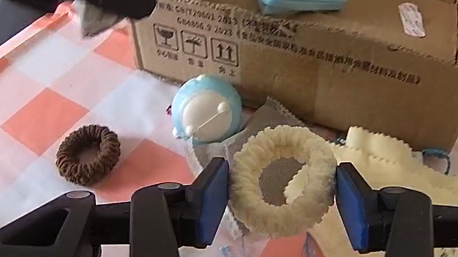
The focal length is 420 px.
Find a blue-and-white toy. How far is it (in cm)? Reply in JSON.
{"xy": [208, 102], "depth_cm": 24.4}
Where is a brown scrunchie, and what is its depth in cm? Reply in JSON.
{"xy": [93, 135], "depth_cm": 25.2}
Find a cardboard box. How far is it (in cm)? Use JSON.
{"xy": [345, 69], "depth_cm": 25.0}
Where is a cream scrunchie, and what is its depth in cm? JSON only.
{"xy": [280, 143], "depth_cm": 15.9}
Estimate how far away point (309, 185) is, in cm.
14.6
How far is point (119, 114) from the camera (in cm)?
28.6
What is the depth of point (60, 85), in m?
0.30
